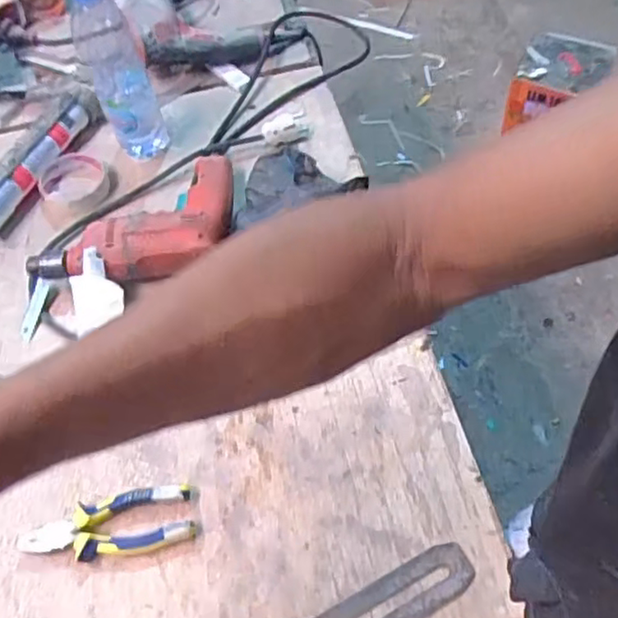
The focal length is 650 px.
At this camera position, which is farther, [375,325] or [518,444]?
[518,444]

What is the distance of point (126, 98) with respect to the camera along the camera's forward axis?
0.798 metres

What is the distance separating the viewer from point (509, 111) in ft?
5.654

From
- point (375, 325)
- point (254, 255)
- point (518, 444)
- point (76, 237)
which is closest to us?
point (254, 255)

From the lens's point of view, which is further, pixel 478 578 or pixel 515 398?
pixel 515 398

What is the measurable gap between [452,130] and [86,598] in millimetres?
1753

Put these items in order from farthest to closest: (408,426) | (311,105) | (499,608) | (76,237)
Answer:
(311,105), (76,237), (408,426), (499,608)

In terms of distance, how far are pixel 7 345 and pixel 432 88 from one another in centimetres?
164.7

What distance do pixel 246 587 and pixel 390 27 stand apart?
198.4cm

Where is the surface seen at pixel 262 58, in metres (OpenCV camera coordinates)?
(-0.066, -0.355, 0.923)

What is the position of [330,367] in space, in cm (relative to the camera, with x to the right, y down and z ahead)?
(1.2, 3.1, 34.6)

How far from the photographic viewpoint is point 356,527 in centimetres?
60.0

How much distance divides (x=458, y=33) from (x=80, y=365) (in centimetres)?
214.9

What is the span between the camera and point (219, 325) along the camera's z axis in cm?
30.5

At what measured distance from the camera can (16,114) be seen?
92.0 centimetres

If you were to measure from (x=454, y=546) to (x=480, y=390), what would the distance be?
0.931 metres

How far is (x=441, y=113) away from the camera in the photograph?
200.0 centimetres

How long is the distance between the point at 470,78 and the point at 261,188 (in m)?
1.564

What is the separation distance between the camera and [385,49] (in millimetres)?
2079

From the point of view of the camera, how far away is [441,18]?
2.152m

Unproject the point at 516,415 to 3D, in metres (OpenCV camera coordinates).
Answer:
(0.468, 0.240, 1.461)

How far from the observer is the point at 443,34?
211.1 cm

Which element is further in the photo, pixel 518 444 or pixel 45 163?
pixel 518 444
